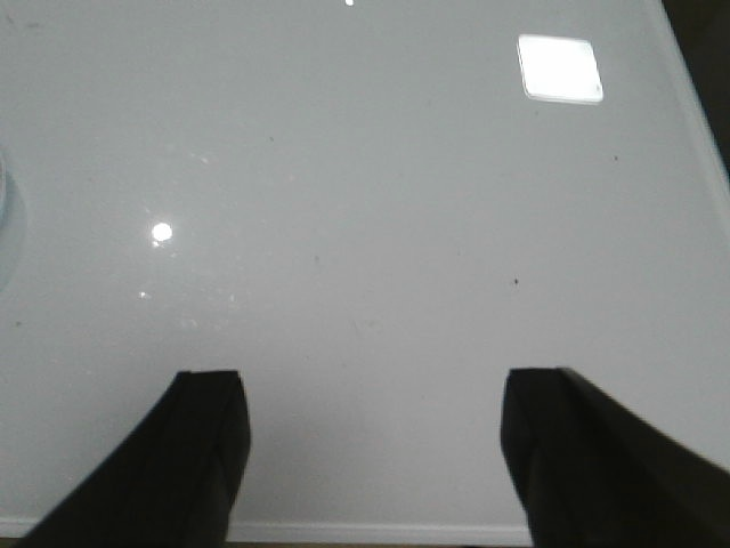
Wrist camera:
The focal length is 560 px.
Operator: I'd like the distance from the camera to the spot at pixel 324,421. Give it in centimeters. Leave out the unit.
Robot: 36
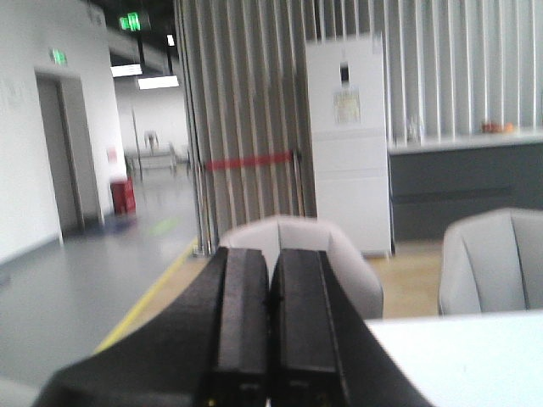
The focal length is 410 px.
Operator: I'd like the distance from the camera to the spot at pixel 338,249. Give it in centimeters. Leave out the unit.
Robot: 116
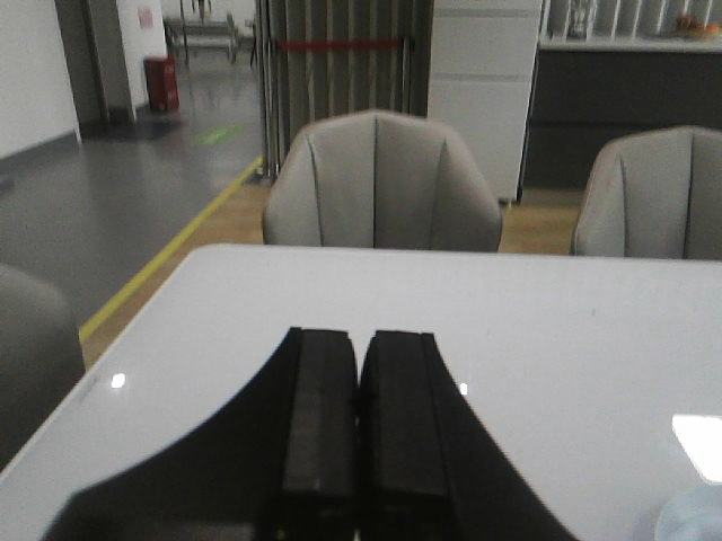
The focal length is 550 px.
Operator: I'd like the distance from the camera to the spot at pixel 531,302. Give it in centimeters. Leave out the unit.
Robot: 78
